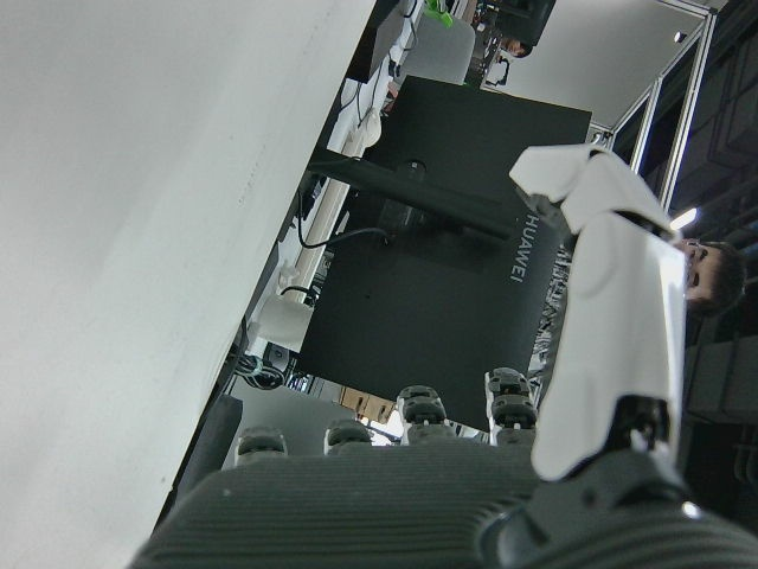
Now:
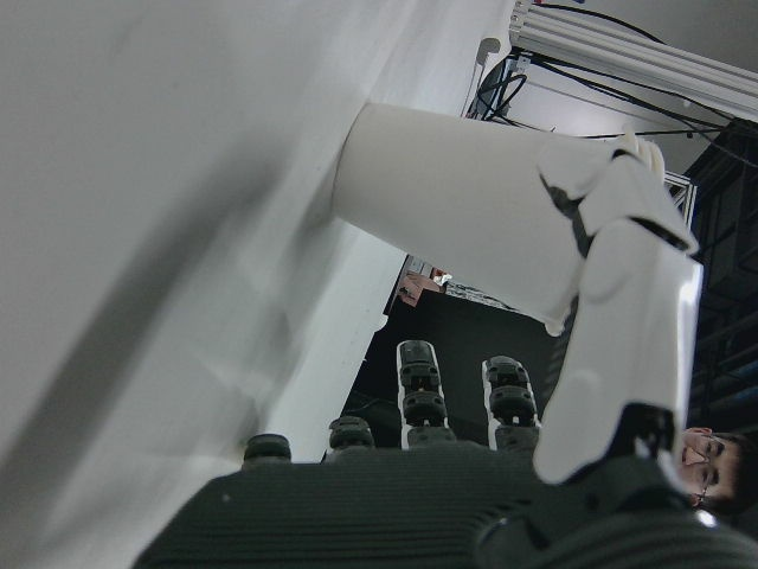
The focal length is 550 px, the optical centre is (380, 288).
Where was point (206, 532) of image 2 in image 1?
on the gripper
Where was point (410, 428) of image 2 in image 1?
on the gripper
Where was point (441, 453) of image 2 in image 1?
on the gripper
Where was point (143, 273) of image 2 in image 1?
out of view
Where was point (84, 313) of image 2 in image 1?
out of view
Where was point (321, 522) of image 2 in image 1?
on the gripper
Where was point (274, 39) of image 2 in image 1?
out of view
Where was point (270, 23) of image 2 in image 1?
out of view
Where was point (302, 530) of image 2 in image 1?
on the gripper
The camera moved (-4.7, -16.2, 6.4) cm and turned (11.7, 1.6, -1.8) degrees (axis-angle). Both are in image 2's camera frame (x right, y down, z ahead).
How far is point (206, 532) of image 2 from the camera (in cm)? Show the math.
Same point in image 1: it moves with the camera, so can't triangulate
Depth by eye ≈ 8.5 cm
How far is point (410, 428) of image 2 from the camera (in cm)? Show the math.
Same point in image 1: it moves with the camera, so can't triangulate
Depth by eye ≈ 21.8 cm
